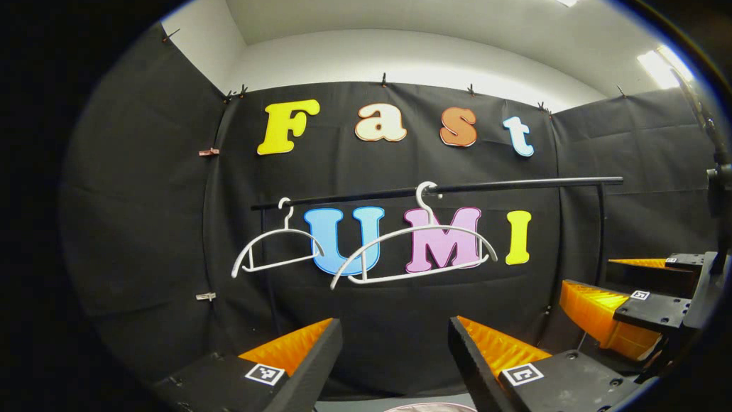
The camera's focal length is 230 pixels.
**Question:** distance camera the spot at pixel [569, 266]
[cm] Roughly is fine. Number only.
**Answer:** 83

**Question:** distance from camera to the spot at pixel [307, 263]? [cm] Roughly is fine. Number only.
**Answer:** 87

**Question:** What's the z-distance of the spot at pixel [532, 83] from the camera? [cm] Roughly is fine. Number only.
**Answer:** 124

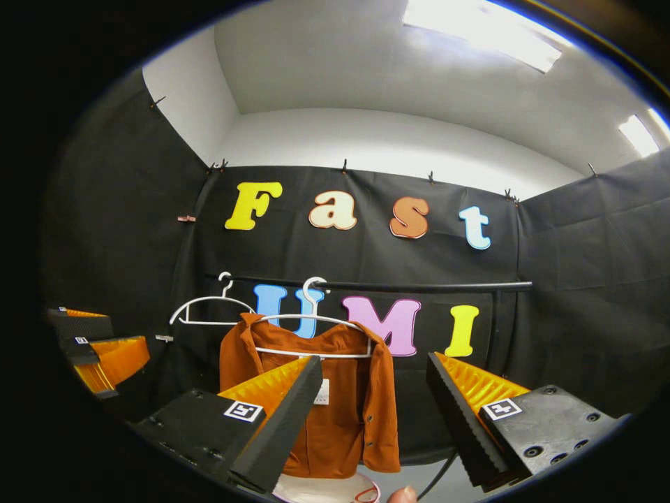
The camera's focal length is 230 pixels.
**Question:** distance camera the spot at pixel [395, 247]
[cm] Roughly is fine. Number only.
**Answer:** 104

**Question:** distance from camera to the spot at pixel [254, 176]? [cm] Roughly is fine. Number only.
**Answer:** 116

**Question:** What's the z-distance of the spot at pixel [520, 179] from the camera? [cm] Roughly is fine. Number only.
**Answer:** 154

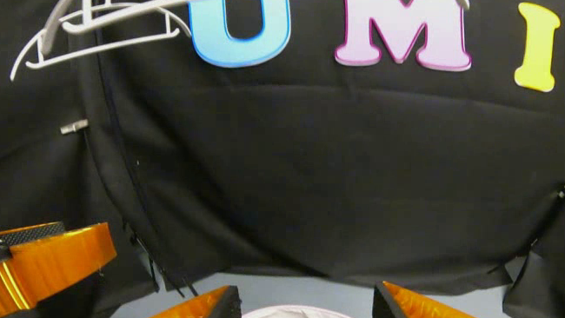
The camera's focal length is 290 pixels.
**Question:** distance camera the spot at pixel [282, 249]
[cm] Roughly is fine. Number only.
**Answer:** 102

**Question:** distance from camera to the spot at pixel [176, 182]? [cm] Roughly is fine. Number only.
**Answer:** 95

**Question:** What's the z-distance of the spot at pixel [480, 189] from the camera? [cm] Roughly is fine. Number only.
**Answer:** 71

